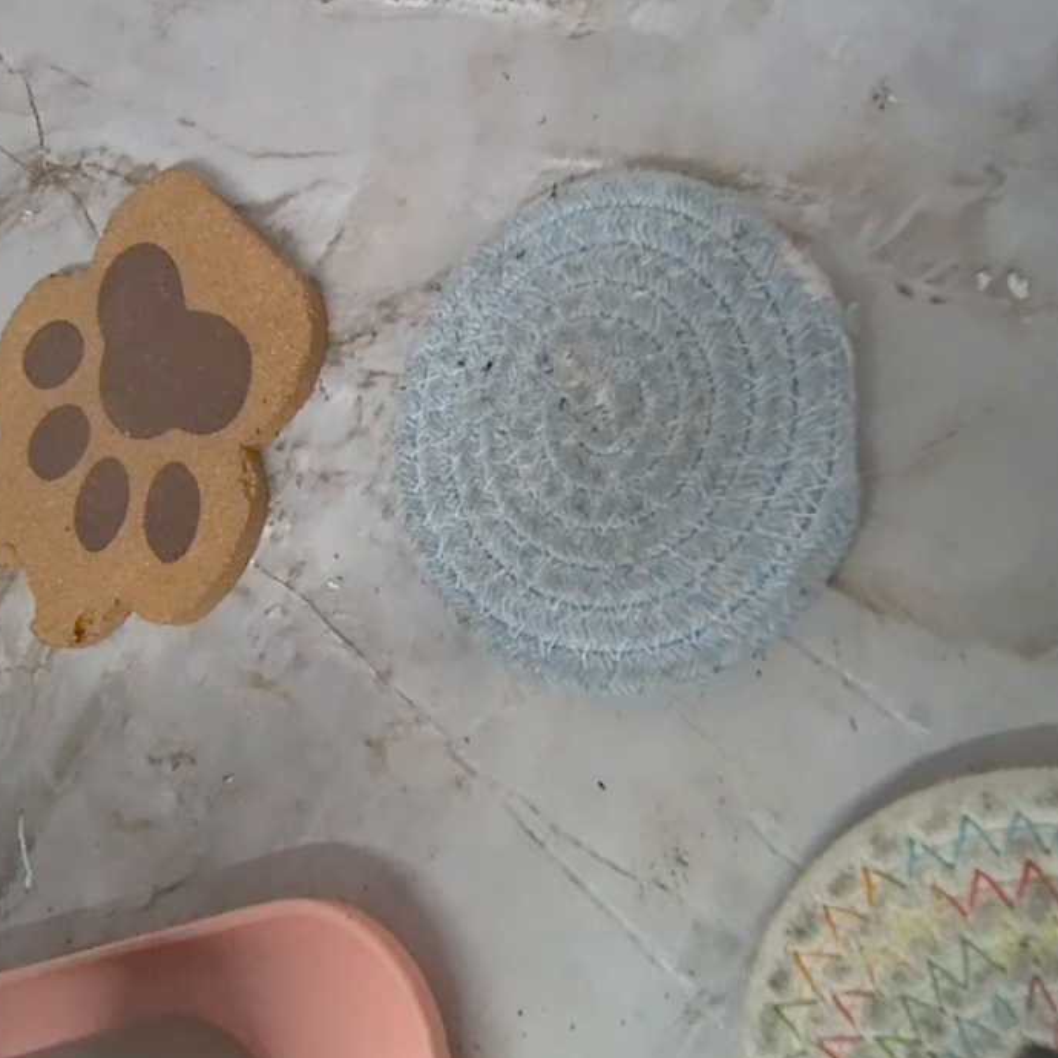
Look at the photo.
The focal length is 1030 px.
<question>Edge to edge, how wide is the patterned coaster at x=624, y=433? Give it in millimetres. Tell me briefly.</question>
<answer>In reality, the patterned coaster at x=624, y=433 is 101 millimeters wide.</answer>
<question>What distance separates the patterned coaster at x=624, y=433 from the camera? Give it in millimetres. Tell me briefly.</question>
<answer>In this image, the depth of the patterned coaster at x=624, y=433 is roughly 221 millimeters.</answer>
